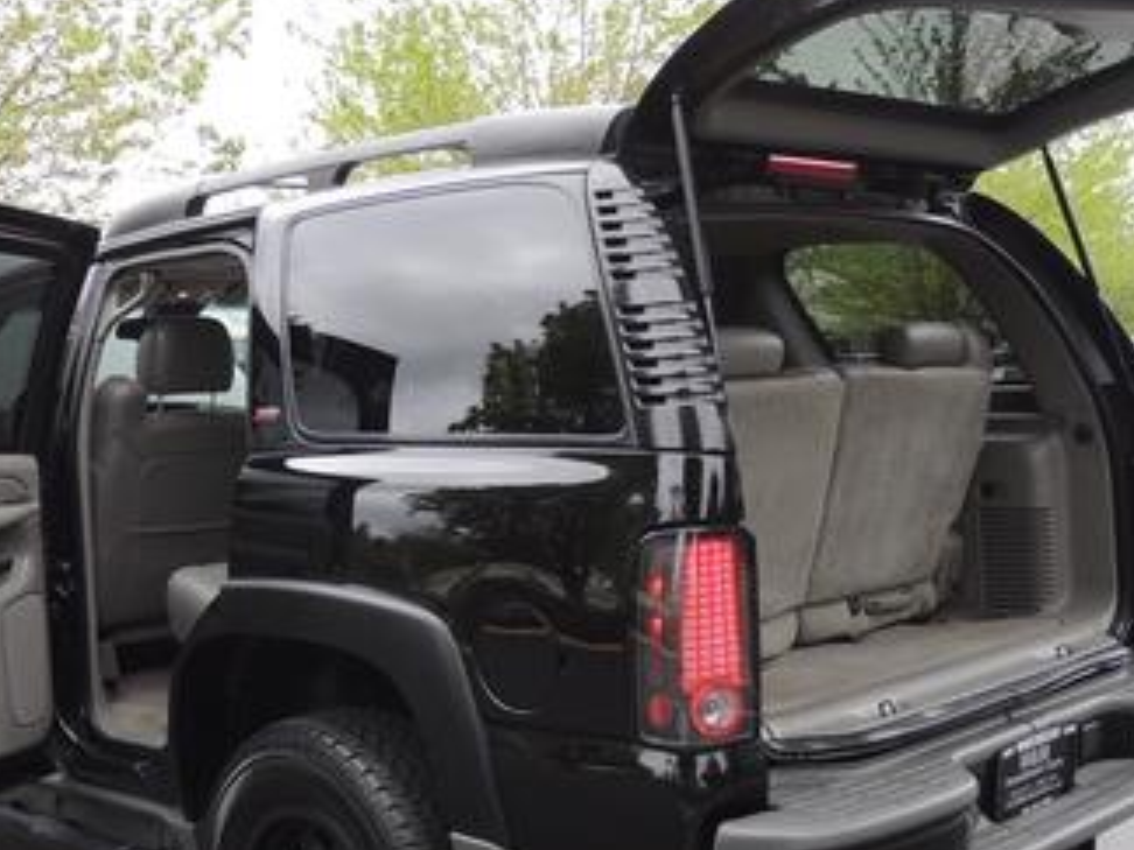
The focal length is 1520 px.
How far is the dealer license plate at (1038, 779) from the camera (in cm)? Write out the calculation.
Opposite edges: (984, 792), (1081, 749)
Physical size ~ 22.8 cm
Apparent size = sqrt((1081 - 984)**2 + (792 - 749)**2) = 106 px
Distance = focal length * physical size / apparent size = 1520 * 22.8 / 106 = 326.9 cm
